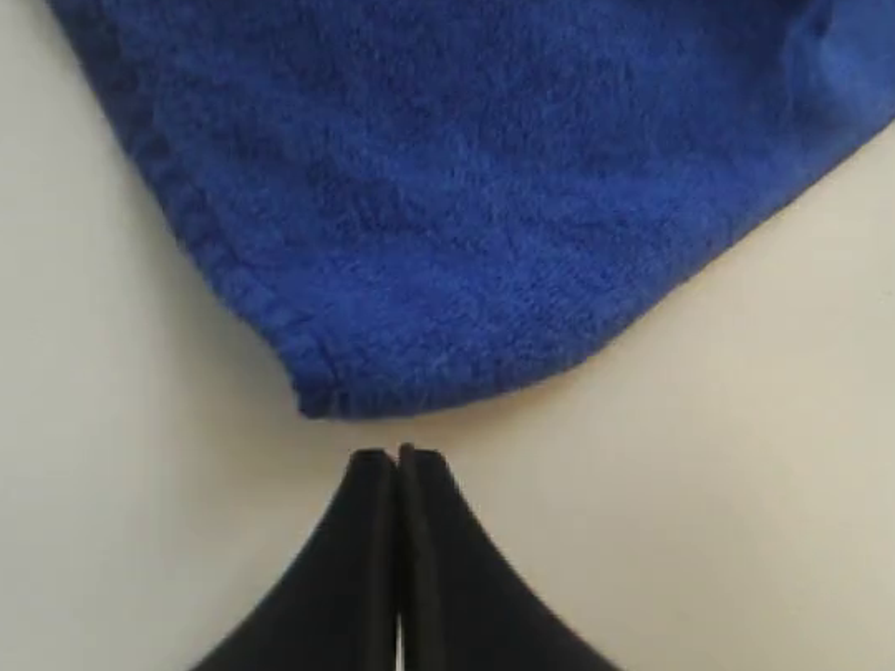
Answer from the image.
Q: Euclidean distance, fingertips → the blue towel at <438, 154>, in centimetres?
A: 6.0
